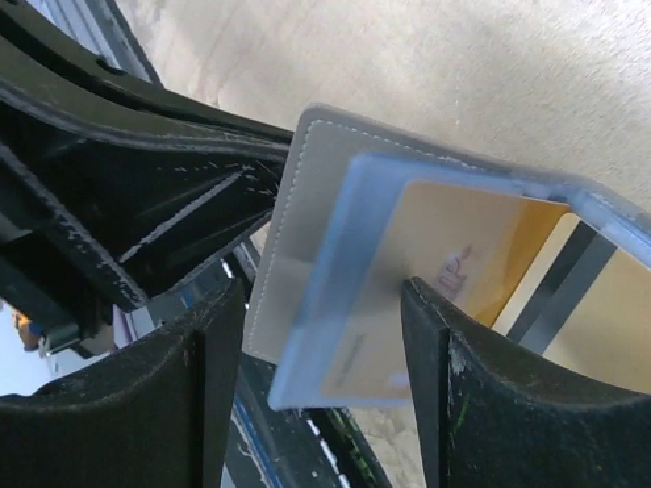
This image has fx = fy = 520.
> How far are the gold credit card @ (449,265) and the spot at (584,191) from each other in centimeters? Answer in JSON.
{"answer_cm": 4.4}
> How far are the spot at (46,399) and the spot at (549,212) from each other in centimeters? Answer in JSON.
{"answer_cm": 13.6}
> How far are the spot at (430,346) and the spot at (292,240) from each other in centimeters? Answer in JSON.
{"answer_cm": 6.0}
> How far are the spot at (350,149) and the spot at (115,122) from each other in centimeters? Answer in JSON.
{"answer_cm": 6.3}
